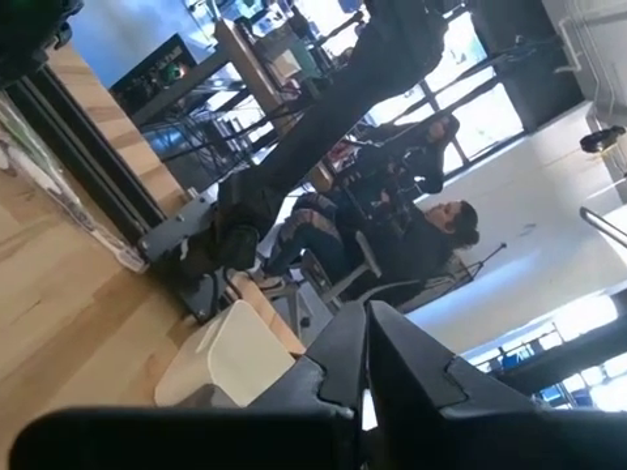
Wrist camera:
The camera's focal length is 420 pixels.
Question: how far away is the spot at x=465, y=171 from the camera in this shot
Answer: 4.53 m.

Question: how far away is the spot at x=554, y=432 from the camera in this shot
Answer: 0.03 m.

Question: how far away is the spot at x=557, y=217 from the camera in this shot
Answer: 4.25 m.

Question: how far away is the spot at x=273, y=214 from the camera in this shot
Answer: 0.50 m.

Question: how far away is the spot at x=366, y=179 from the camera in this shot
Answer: 2.25 m.

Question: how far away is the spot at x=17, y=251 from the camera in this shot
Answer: 0.39 m.

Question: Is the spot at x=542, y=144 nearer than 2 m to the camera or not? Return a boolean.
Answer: False

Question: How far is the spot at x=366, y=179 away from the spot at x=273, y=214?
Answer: 1.80 m.

